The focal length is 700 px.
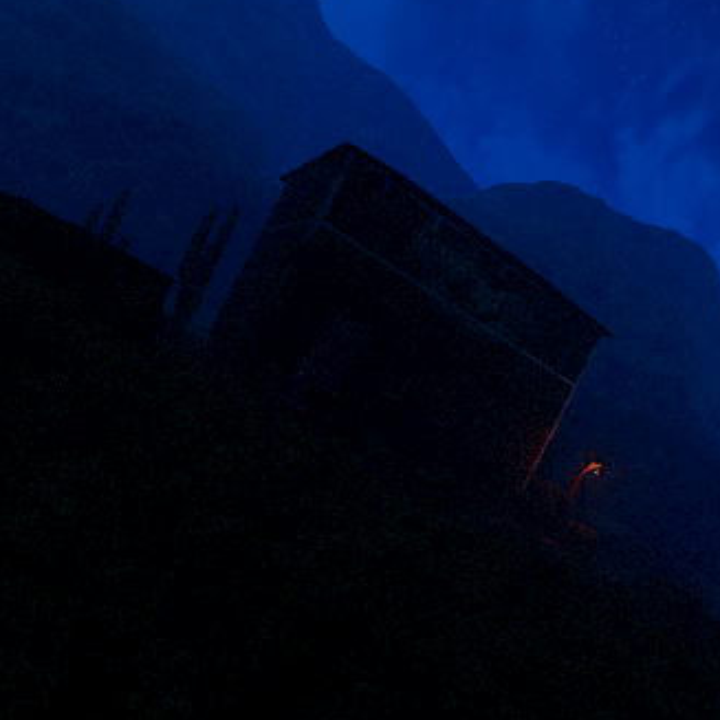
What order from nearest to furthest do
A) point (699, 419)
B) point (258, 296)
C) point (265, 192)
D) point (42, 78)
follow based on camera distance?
point (258, 296) < point (699, 419) < point (42, 78) < point (265, 192)

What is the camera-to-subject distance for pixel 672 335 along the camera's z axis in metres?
51.9

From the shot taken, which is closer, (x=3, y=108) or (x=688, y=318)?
(x=3, y=108)

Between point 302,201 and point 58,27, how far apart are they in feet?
131

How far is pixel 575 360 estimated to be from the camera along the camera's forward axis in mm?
23193

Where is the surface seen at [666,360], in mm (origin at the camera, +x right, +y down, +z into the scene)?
(23065, -74, 50132)

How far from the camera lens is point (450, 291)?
2163 centimetres

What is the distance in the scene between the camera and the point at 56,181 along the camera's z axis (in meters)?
45.4

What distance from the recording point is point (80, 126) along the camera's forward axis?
158 ft

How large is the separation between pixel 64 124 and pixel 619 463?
38127 mm

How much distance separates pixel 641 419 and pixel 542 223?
28.9m

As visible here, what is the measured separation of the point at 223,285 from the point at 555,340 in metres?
28.5

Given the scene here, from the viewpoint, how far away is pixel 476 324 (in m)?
22.0

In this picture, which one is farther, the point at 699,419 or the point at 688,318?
the point at 688,318

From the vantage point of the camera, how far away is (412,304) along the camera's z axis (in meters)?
21.3

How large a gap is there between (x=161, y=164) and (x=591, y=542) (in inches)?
1466

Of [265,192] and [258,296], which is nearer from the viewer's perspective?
[258,296]

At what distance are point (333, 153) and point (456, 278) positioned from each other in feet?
16.0

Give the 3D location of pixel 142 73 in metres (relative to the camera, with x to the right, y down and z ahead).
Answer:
(-15.01, -20.35, 59.33)

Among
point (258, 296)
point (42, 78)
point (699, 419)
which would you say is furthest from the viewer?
point (42, 78)

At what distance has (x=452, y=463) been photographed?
20.2m

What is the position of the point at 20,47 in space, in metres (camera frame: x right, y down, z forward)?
(-19.79, -18.48, 51.13)

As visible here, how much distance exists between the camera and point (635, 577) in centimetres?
2449
